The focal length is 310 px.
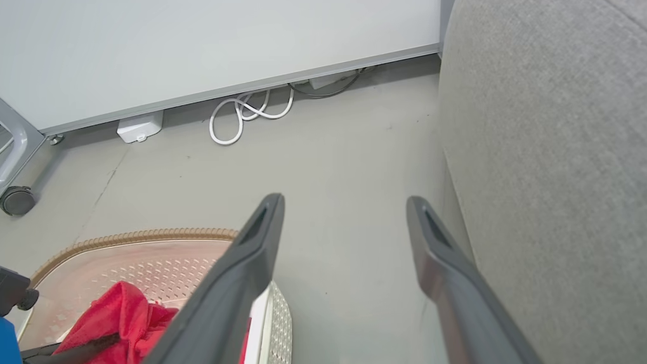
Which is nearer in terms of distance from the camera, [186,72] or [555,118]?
[555,118]

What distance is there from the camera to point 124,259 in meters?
0.37

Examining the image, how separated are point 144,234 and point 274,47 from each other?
41.8 centimetres

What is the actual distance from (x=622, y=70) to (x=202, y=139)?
708mm

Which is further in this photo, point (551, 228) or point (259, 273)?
point (551, 228)

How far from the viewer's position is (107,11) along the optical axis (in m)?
0.55

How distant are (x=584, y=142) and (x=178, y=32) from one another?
64.2 cm

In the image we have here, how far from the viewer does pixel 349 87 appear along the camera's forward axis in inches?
27.64

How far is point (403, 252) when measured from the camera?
429 millimetres

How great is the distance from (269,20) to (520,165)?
1.719 ft

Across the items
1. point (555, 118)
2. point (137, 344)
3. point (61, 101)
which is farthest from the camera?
point (61, 101)

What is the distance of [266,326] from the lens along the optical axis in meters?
0.25

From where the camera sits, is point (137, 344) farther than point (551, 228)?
Yes

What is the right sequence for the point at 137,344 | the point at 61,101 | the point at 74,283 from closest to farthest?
1. the point at 137,344
2. the point at 74,283
3. the point at 61,101

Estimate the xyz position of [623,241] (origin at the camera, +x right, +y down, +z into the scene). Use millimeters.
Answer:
(110, 22, 102)

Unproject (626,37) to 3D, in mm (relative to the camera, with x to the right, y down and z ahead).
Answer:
(126, -61, 116)

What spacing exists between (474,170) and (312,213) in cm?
30.2

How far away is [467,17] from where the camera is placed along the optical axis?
9.86 inches

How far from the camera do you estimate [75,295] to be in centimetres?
37.5

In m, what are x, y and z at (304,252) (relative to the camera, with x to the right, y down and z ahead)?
(-0.029, 0.106, 0.466)

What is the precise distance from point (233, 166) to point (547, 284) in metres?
0.57

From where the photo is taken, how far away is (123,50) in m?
0.60

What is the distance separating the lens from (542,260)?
15.0 centimetres
